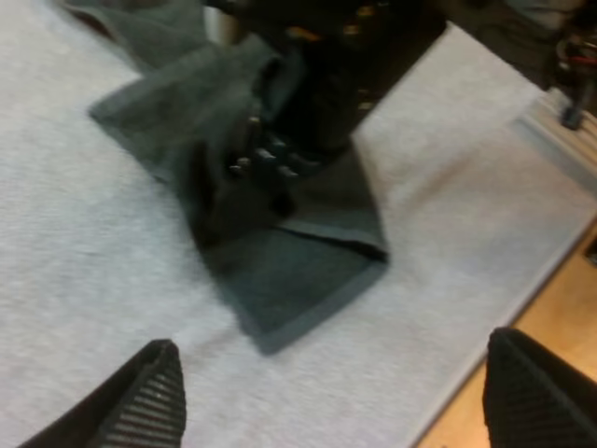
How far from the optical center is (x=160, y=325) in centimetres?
38.3

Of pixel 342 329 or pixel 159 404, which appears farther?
pixel 342 329

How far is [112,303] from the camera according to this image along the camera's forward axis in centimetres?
38.3

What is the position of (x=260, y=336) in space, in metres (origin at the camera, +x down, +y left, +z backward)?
(0.071, 0.035, -0.397)

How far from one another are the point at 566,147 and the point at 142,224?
0.422 meters

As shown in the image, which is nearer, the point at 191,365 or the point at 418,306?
the point at 191,365

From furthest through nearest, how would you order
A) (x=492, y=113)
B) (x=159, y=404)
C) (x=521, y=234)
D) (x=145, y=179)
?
(x=492, y=113)
(x=521, y=234)
(x=145, y=179)
(x=159, y=404)

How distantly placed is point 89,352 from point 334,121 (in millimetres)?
210

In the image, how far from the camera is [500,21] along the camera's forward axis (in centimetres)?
114.5

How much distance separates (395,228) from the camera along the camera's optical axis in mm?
483

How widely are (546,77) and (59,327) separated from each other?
0.998 meters

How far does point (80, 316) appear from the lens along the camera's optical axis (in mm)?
373

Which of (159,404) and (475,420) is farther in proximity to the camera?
(475,420)

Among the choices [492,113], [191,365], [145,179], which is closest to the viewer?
[191,365]

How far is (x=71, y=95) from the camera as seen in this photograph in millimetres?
470

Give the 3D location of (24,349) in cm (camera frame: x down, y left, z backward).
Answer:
(7.1, 17.6, -35.2)

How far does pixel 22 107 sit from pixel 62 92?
0.033 meters

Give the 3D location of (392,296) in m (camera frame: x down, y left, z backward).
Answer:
(0.048, -0.064, -0.445)

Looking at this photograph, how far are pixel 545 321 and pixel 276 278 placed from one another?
0.227 meters

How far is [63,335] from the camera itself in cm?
36.3

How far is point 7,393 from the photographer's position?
336 millimetres

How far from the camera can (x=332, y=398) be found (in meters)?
0.387

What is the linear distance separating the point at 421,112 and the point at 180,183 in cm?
26.2
